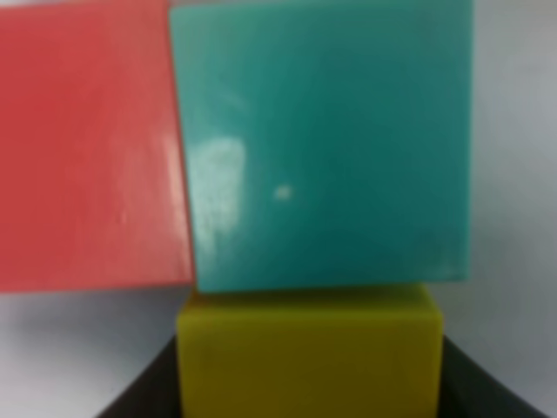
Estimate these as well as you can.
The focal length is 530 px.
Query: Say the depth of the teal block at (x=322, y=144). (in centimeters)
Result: 8.4 centimeters
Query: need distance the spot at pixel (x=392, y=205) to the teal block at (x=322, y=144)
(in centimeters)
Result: 1.5 centimeters
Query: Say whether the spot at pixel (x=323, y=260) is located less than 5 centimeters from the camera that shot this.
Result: no
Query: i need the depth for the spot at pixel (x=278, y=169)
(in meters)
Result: 0.086 meters
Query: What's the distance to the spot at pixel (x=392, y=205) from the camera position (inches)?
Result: 3.4 inches
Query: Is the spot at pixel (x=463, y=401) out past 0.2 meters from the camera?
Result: no
